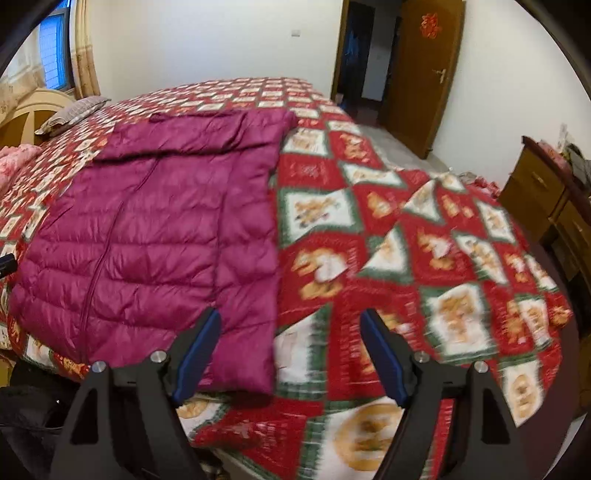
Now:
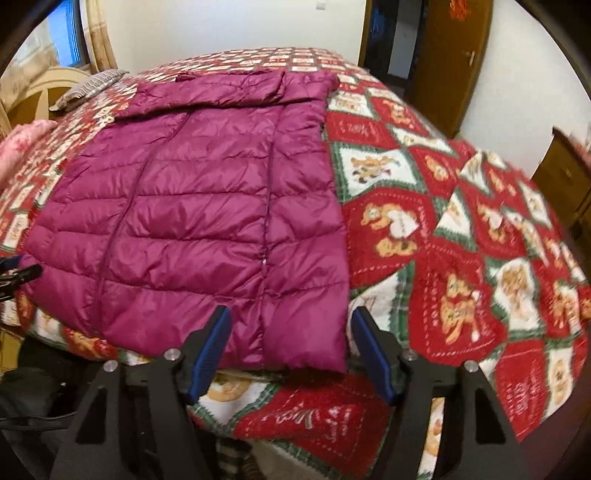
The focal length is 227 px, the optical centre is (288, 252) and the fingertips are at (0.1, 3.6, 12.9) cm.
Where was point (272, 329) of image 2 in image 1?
[218, 359]
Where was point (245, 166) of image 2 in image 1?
[200, 218]
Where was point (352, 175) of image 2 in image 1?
[294, 221]
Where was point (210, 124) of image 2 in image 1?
[174, 172]
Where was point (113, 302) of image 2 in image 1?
[95, 334]
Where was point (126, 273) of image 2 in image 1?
[105, 310]
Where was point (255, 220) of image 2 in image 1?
[206, 267]
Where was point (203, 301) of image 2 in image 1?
[166, 335]
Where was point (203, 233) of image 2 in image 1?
[165, 279]
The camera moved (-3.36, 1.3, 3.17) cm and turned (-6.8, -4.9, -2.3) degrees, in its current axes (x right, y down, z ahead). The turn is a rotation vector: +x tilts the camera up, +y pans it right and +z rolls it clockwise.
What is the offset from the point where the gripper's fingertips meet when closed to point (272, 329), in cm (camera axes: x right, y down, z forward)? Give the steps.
In image 1: (218, 359)
Lens distortion: too large to triangulate
Estimated depth: about 13.5 cm
Right of the camera: about -1.0 cm
Down from the camera: about 4.8 cm
From the fingertips = (right, down, depth) - fingertips = (-1.0, 4.8, 13.5) - (0.1, 3.6, 12.9) = (-1.1, 1.2, 0.6) cm
Would closing now pinch that exact spot? maybe
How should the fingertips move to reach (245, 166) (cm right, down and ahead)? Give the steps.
In image 1: (200, 218)
Lens distortion: too large to triangulate
Estimated depth: about 19.9 cm
Right of the camera: about -4.1 cm
Down from the camera: about -8.0 cm
From the fingertips = (right, down, depth) - fingertips = (-4.1, -8.0, 19.9) - (0.1, 3.6, 12.9) = (-4.2, -11.6, 7.0) cm
Would closing now pinch that exact spot? no
